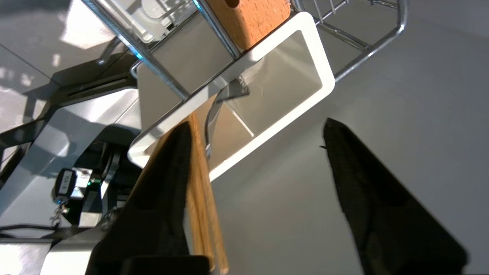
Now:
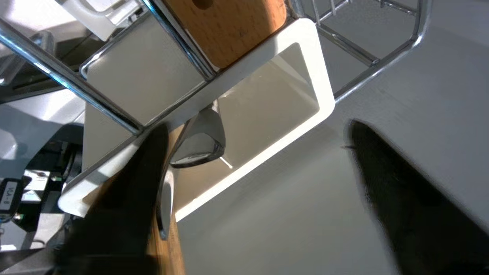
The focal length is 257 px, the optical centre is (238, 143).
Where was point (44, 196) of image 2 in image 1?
[86, 194]
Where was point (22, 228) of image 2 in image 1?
[68, 220]
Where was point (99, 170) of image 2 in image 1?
[158, 126]
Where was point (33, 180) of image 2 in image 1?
[78, 177]
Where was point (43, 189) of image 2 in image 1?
[86, 186]
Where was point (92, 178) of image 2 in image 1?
[153, 133]
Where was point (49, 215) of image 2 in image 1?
[88, 213]
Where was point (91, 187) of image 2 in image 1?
[151, 140]
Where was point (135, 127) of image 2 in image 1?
[183, 93]
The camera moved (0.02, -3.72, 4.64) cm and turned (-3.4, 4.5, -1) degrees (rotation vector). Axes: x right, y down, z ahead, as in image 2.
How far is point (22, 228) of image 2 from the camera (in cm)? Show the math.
Same point in image 1: (68, 220)
Lens distortion: small
Corrected for the turn = (68, 220) rotated by (3.4, -4.5, 1) degrees = (39, 204)
Disparity in y = 204 − 228 = -24 px
Pixels from centre = 204 − 143 = 61 px
Depth = (focal length × move down − pixels from centre × move ahead) ÷ disparity = (257 × (-3.72) − 61 × 4.64) ÷ (-24) = (-956.04 − 283.04) ÷ (-24) = -1239.08 ÷ (-24) = 51.6 cm
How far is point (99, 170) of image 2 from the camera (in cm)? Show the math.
Same point in image 1: (158, 126)
Lens distortion: small
Corrected for the turn = (158, 126) rotated by (3.4, -4.5, 1) degrees = (135, 108)
Disparity in y = 108 − 170 = -62 px
Pixels from centre = 108 − 143 = -35 px
Depth = (focal length × move down − pixels from centre × move ahead) ÷ disparity = (257 × (-3.72) − (-35) × 4.64) ÷ (-62) = (-956.04 − (-162.4)) ÷ (-62) = -793.64 ÷ (-62) = 12.8 cm
